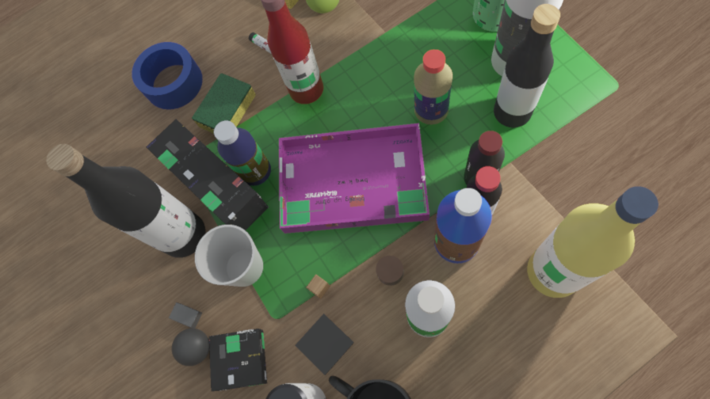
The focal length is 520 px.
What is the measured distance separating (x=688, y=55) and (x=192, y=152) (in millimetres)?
1744

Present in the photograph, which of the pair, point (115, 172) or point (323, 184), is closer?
point (115, 172)

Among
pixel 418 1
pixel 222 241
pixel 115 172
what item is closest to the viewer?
pixel 115 172

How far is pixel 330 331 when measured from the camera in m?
0.742

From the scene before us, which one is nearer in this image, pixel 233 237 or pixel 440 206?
pixel 440 206

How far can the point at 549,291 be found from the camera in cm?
70.4

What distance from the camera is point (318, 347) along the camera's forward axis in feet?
2.416

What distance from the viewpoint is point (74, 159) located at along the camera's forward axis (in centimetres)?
54.0

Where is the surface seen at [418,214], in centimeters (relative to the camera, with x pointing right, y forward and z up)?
(9.3, 75.6, -2.1)

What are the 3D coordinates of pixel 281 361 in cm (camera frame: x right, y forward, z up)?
(-10.5, 73.9, -23.1)

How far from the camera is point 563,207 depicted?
5.384 feet

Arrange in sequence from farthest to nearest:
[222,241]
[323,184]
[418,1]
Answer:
[418,1], [323,184], [222,241]

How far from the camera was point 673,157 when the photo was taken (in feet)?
5.431

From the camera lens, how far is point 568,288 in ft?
2.155

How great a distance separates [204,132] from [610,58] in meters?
1.509

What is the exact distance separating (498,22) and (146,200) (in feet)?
2.000

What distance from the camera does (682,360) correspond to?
145.9 cm

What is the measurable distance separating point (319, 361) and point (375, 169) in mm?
299

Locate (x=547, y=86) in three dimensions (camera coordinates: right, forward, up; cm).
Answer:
(30.9, 83.3, 18.2)

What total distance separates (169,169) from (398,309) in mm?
401

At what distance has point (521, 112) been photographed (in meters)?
0.771

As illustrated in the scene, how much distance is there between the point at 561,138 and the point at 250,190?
128.9 centimetres
